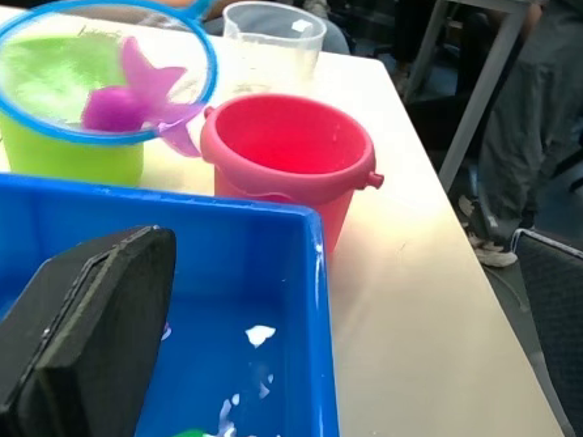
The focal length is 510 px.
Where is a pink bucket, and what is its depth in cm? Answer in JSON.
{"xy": [281, 149], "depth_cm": 36.5}
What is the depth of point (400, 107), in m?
0.597
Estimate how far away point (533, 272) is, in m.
0.095
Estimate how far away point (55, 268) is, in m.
0.070
